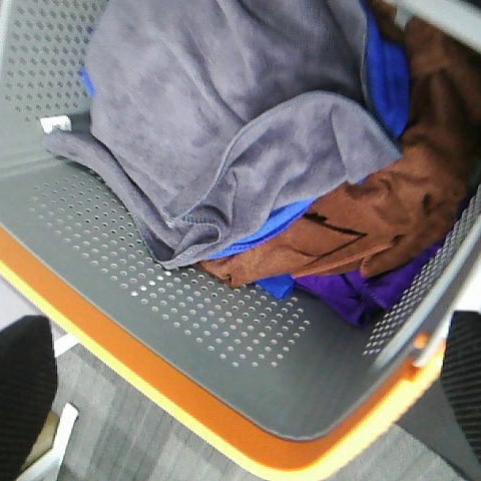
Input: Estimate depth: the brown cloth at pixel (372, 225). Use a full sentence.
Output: The distance from the camera to the brown cloth is 0.339 m.
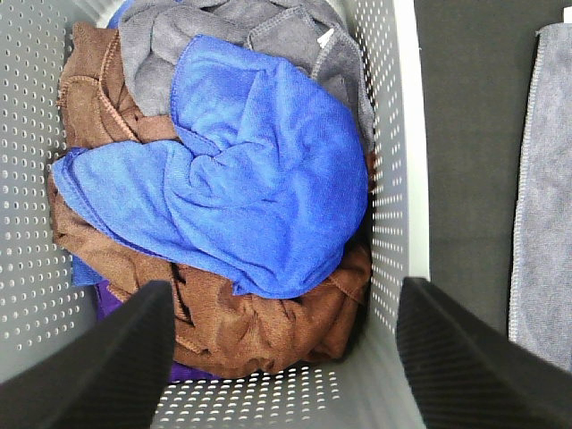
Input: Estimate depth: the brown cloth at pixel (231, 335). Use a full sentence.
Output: The distance from the camera to the brown cloth at pixel (231, 335) is 0.327 m.
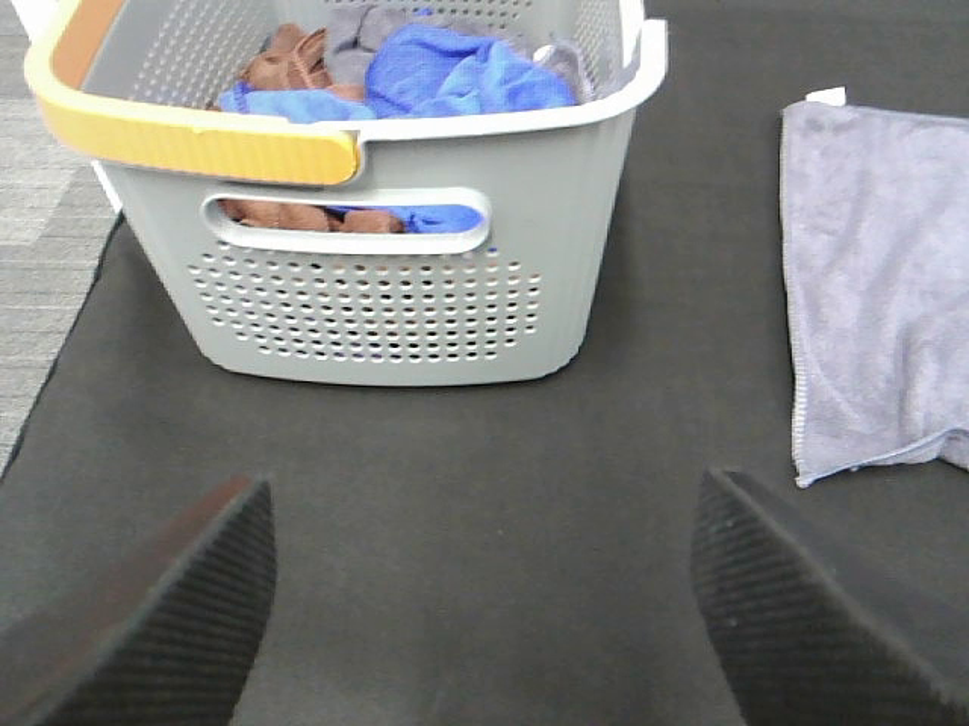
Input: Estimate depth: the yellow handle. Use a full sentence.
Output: The distance from the camera to the yellow handle is 0.282 m.
